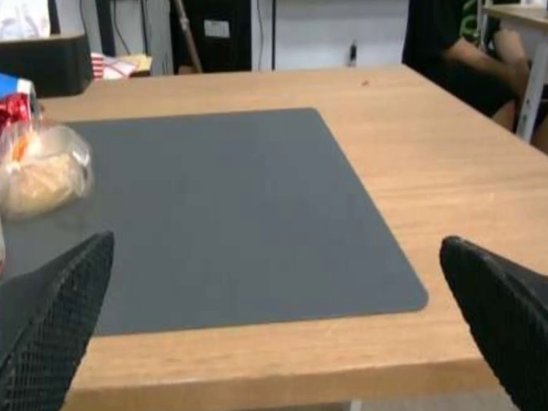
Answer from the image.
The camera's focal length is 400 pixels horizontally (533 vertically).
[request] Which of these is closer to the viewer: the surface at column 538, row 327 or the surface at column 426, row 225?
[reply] the surface at column 538, row 327
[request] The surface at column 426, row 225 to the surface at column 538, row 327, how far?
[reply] approx. 289 millimetres
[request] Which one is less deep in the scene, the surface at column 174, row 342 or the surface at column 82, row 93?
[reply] the surface at column 174, row 342
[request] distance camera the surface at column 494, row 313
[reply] approx. 101 millimetres
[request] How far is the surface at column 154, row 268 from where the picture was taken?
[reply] approx. 312 millimetres
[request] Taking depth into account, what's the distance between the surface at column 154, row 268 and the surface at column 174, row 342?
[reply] approx. 73 millimetres
